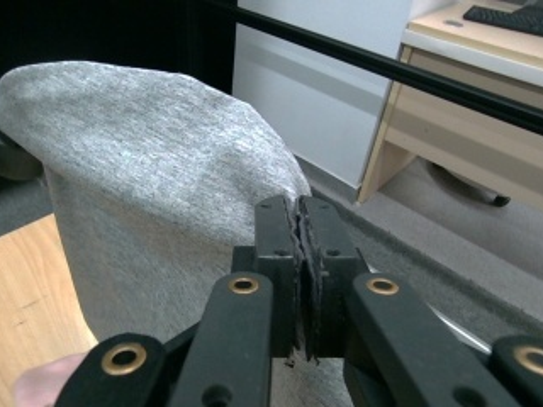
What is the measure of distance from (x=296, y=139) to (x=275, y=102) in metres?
0.188

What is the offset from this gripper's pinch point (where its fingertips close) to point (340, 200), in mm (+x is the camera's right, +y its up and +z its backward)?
(286, 17, -1469)

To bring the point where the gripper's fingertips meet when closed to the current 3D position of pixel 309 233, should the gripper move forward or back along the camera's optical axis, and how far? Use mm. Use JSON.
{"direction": "back", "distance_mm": 23}

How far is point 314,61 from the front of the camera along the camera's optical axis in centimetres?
140.2

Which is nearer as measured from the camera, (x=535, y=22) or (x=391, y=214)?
(x=535, y=22)

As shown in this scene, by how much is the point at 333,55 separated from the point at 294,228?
100.0cm

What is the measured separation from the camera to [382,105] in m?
1.303

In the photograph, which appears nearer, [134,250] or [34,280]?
[134,250]

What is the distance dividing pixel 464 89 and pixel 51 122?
0.869 m

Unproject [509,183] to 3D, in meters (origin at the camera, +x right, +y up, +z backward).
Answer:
(0.740, 0.061, -1.160)

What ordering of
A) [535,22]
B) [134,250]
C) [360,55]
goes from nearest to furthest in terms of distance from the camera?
[134,250] < [360,55] < [535,22]

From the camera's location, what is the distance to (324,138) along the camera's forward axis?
60.72 inches

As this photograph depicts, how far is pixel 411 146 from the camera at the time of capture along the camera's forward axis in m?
1.334

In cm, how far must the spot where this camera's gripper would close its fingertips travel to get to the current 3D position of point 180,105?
5.8

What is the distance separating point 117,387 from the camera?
1.94 inches

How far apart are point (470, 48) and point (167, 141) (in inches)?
45.70

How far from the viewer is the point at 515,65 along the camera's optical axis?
0.984 m

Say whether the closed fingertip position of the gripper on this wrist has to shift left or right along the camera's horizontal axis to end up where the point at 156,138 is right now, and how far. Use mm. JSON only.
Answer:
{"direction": "left", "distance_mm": 47}

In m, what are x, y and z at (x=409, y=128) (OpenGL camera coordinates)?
(0.485, 0.266, -1.307)

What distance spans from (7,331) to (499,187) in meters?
1.303

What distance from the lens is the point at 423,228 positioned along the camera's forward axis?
149.7cm

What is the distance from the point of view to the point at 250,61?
162.7 cm

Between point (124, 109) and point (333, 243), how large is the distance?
100 mm

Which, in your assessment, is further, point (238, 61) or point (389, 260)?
point (238, 61)

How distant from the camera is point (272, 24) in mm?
1092

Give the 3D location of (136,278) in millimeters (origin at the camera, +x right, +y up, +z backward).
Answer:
(-67, -38, -181)

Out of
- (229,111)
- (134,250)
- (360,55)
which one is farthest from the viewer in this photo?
(360,55)
